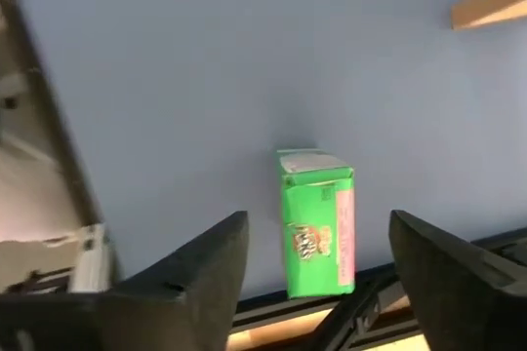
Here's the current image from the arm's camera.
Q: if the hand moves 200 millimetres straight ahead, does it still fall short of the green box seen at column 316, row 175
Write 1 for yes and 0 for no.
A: 0
